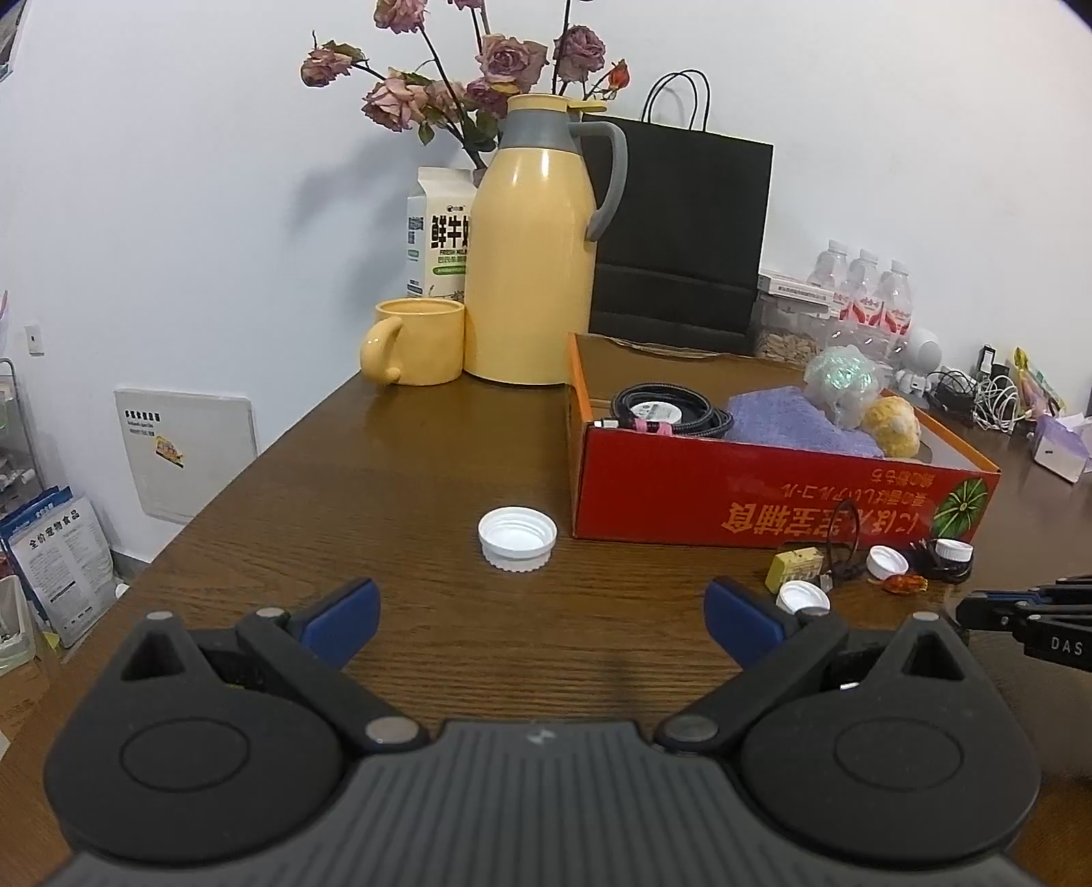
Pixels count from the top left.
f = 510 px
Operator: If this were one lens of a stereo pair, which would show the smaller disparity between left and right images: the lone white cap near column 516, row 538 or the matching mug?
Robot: the matching mug
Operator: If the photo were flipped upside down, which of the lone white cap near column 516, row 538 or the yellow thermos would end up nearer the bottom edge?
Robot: the yellow thermos
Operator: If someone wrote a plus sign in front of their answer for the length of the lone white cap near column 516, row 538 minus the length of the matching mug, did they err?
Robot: yes
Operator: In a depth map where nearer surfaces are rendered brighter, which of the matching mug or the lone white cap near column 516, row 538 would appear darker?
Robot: the matching mug
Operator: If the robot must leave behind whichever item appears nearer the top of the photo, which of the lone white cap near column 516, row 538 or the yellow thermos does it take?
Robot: the lone white cap
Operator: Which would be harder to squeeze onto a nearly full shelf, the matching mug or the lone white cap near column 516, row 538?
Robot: the matching mug
